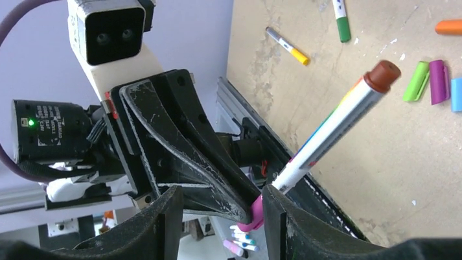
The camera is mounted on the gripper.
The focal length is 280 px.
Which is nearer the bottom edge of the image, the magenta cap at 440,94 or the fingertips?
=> the fingertips
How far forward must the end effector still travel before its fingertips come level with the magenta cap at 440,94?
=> approx. 13.3 cm
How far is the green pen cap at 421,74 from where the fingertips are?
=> approx. 26.0 cm
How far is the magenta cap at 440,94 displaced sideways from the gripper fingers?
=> right: 20.9 cm
